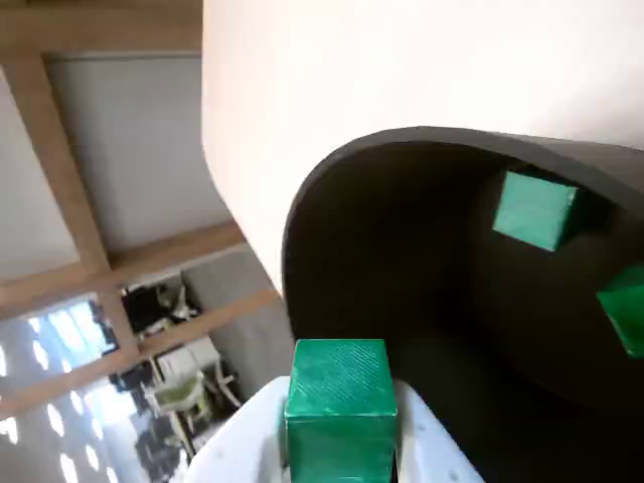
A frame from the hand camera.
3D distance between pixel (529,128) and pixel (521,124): 4 millimetres
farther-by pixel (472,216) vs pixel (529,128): 38 millimetres
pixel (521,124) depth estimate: 145 millimetres
